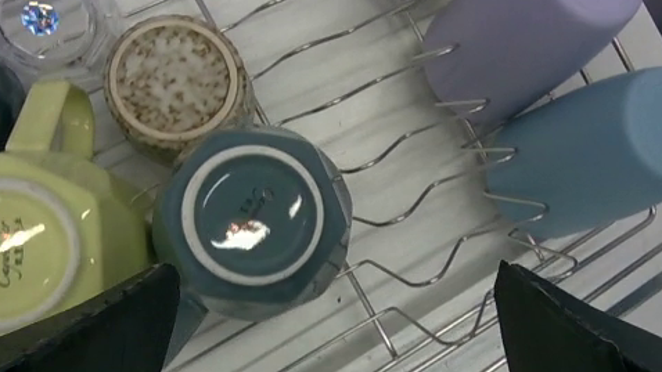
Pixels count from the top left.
If the camera were centred on the teal cup at (252, 215) and should pan to centre the yellow-green faceted ceramic cup at (31, 231), which pan direction would be an error, left or right?
right
If I put my fingers on the right side of the yellow-green faceted ceramic cup at (31, 231), from the camera's view, are they between the yellow-green faceted ceramic cup at (31, 231) and the teal cup at (252, 215)?
yes
Which statement about distance from the camera is false: the yellow-green faceted ceramic cup at (31, 231) is nearer or the speckled cup at (176, 79) is nearer?
the speckled cup is nearer
Once the picture is rotated 180 degrees, which would have the larger top-origin y pixel value, the speckled cup at (176, 79) or the yellow-green faceted ceramic cup at (31, 231)?
the speckled cup
Suppose the arm on whichever side of the frame is closer handles the speckled cup at (176, 79). Is that the left-side arm?
yes
If a loop walks image rows from top to bottom, which of the yellow-green faceted ceramic cup at (31, 231) or the speckled cup at (176, 79) does it hit first?
the speckled cup
